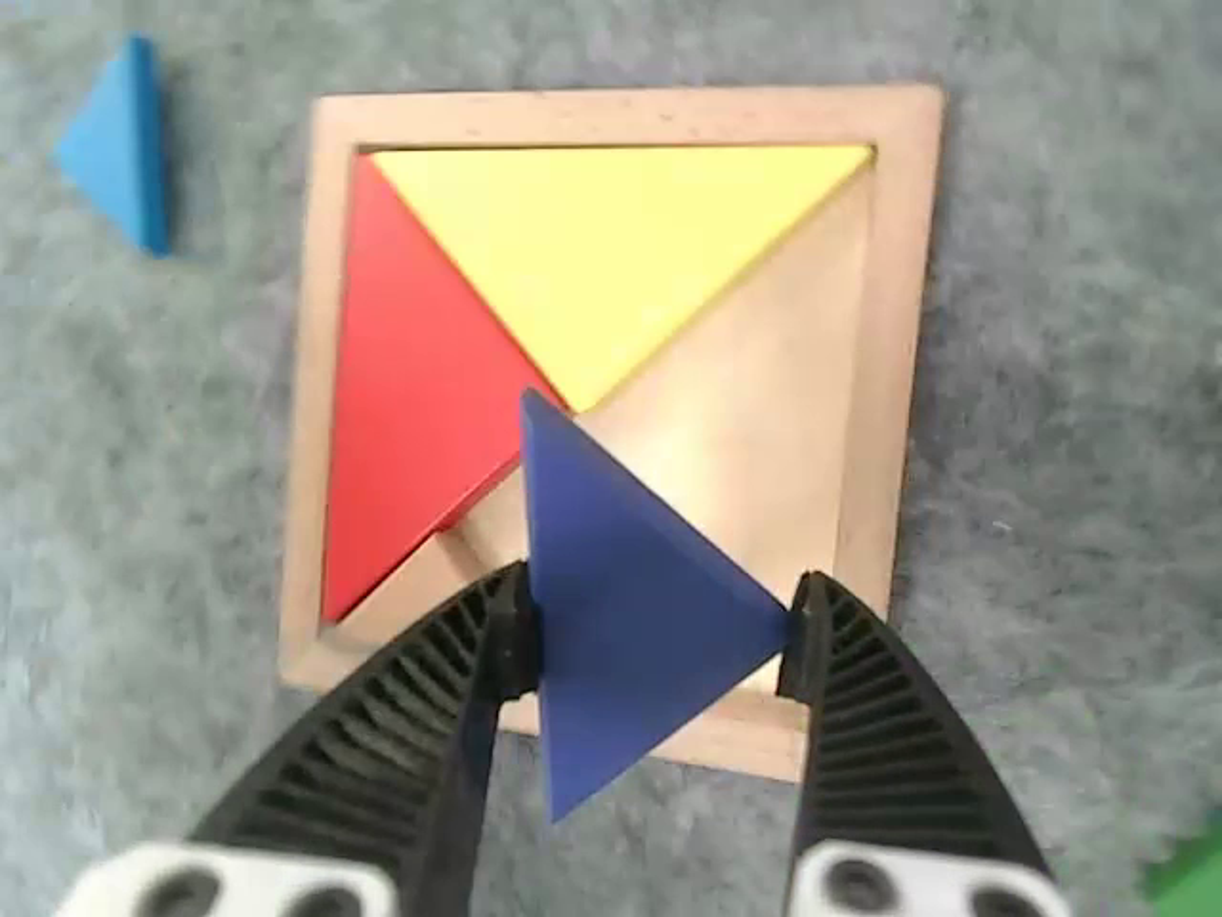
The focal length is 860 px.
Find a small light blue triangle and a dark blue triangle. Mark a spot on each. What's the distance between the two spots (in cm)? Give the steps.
Small light blue triangle: at (125, 144), depth ≈ 19.0 cm
Dark blue triangle: at (621, 612), depth ≈ 11.4 cm
Gap across the image ≈ 14.2 cm
Depth gap = 19.0 − 11.4 = 7.6 cm
Straight-line distance = √(gap across the image² + depth gap²) = √(14.2² + 7.6²) = 16.1 cm
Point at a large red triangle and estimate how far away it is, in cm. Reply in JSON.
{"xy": [403, 409], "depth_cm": 17.5}
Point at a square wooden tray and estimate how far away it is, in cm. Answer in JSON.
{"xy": [907, 344], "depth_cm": 15.0}
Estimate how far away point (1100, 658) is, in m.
0.145
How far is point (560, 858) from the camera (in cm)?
17.4
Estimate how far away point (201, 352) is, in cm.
19.7
